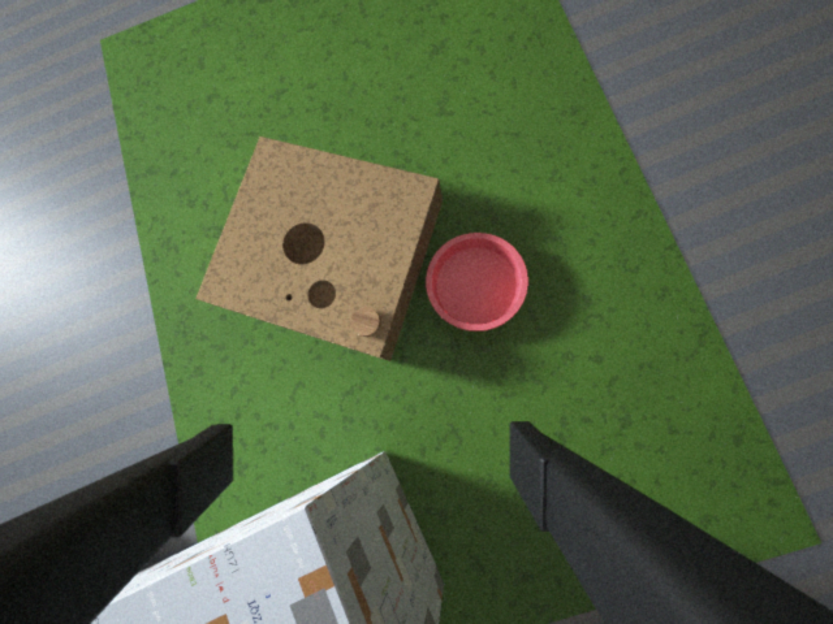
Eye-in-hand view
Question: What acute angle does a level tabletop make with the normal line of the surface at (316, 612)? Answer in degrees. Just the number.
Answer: 90

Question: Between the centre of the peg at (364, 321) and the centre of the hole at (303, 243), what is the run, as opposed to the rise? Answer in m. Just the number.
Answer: 0.08

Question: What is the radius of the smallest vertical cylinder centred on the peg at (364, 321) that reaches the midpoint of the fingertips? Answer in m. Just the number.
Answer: 0.08

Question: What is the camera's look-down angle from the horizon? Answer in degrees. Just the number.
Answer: 77

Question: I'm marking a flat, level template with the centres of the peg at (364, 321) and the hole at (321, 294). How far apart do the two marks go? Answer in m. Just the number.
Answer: 0.04

